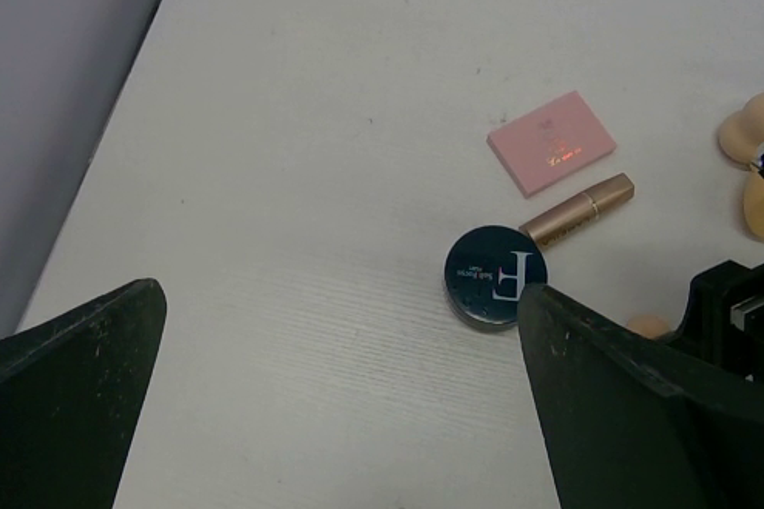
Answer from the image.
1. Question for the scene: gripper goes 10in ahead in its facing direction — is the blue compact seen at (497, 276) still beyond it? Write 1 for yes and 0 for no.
0
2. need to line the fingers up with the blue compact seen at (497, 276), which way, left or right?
Hmm, right.
